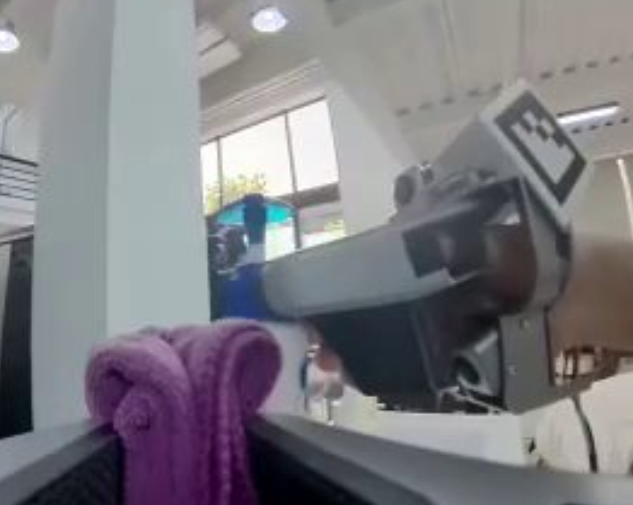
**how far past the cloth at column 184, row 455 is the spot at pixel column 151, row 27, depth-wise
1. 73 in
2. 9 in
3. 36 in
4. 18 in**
4

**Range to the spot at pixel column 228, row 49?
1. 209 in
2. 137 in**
1

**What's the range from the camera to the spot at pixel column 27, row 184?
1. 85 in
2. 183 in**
2

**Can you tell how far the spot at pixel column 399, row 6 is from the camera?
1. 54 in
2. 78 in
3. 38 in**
2

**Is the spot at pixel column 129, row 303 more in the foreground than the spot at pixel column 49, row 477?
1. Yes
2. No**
2

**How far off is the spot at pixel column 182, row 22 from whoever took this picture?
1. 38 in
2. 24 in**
2

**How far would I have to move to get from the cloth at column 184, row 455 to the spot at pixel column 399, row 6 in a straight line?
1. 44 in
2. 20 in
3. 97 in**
3

